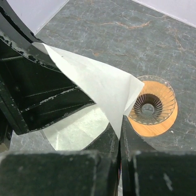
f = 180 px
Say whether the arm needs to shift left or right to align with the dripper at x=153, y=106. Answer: right
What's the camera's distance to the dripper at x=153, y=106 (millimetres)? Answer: about 381 millimetres
